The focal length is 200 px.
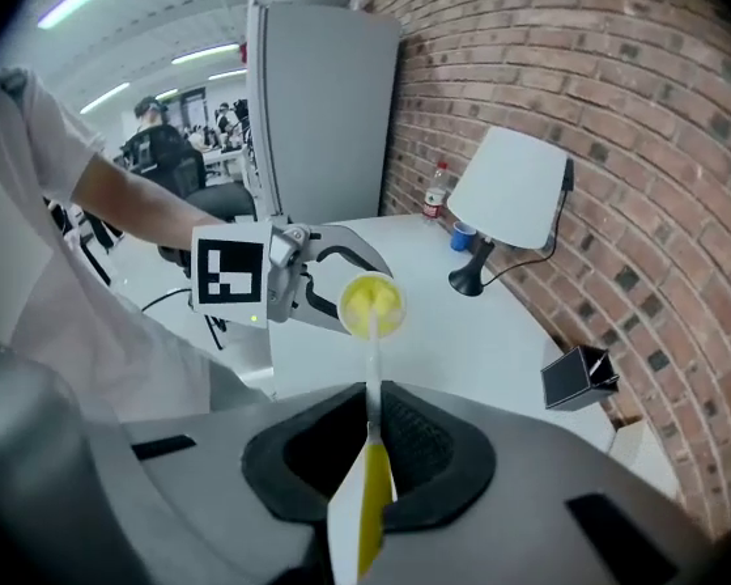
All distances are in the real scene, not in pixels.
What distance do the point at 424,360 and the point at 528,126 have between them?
58.1 centimetres

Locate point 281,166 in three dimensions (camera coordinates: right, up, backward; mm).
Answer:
(-341, 499, -682)

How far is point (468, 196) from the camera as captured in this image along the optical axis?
0.976ft

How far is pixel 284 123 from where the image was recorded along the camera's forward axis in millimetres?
565

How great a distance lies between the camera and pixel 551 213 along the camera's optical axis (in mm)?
240

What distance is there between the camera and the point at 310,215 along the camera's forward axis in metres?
0.89

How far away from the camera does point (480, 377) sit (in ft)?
1.06

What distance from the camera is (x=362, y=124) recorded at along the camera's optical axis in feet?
2.19

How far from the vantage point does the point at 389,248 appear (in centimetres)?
57.3

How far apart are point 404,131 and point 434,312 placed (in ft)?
2.62

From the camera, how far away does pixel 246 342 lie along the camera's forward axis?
1136mm

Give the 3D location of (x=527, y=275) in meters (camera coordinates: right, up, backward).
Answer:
(0.422, 0.042, -0.424)

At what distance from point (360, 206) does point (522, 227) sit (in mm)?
824

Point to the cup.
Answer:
[373,302]

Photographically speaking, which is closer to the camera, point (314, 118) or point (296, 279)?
point (296, 279)

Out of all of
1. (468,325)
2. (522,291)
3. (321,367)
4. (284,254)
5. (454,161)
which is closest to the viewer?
(284,254)

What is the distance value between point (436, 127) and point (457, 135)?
115mm
